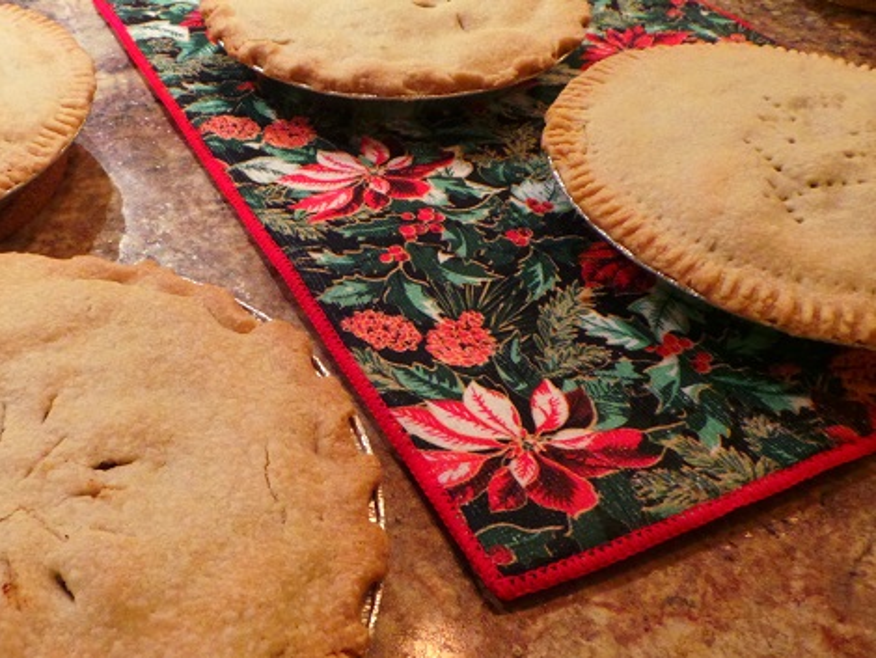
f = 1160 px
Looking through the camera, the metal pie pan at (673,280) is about 59.6 centimetres away.
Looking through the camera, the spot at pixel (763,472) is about 55.5 centimetres away.
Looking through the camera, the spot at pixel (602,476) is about 55.3 centimetres away.
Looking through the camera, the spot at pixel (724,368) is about 60.4 centimetres away.
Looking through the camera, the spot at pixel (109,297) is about 57.2 centimetres away.
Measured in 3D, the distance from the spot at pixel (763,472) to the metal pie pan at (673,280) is 10.6 centimetres.
